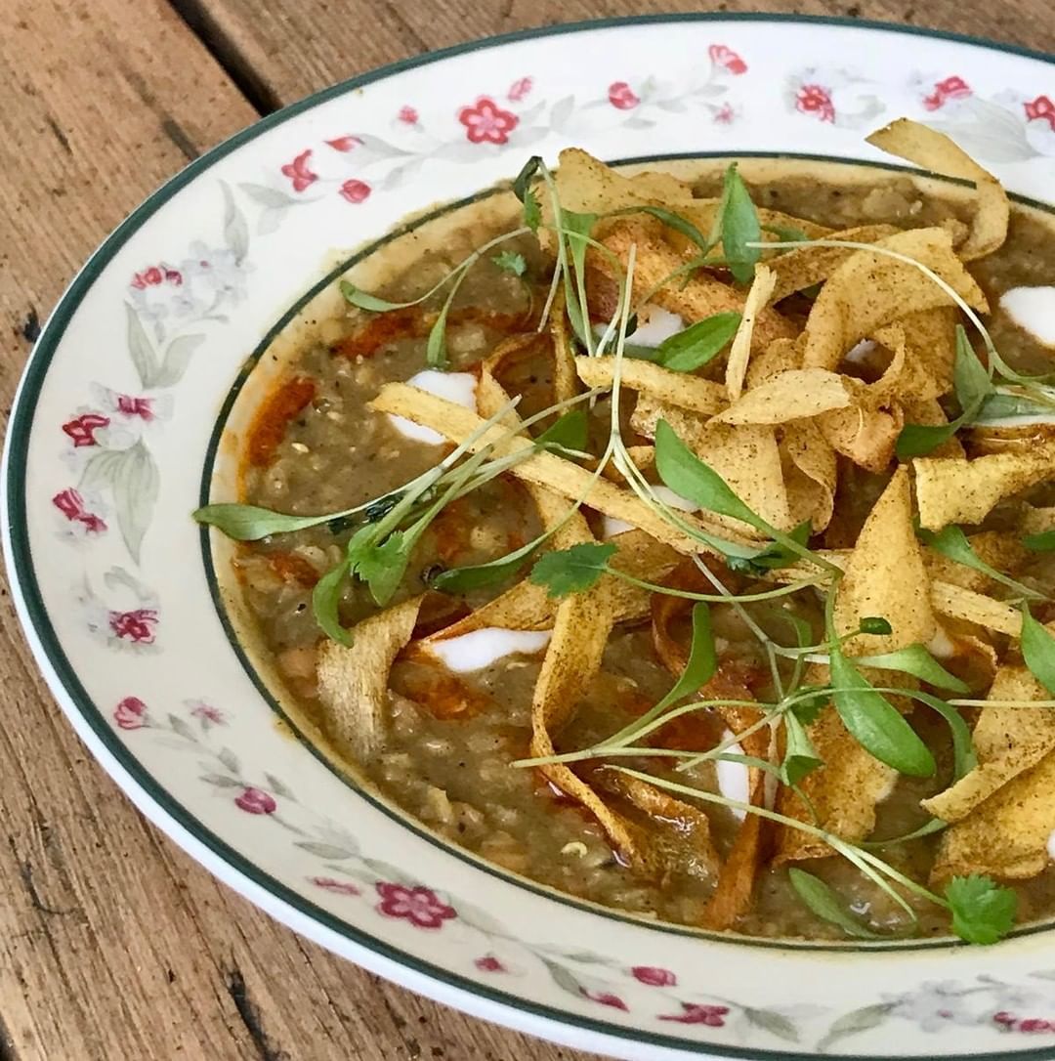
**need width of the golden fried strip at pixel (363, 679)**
13 mm

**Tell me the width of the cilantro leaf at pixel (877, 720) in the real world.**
8 mm

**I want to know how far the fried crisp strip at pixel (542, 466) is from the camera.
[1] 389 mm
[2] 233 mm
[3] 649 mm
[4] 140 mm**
1

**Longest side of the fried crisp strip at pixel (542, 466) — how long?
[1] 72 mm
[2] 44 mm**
1

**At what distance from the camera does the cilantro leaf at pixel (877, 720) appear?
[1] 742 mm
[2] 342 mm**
2

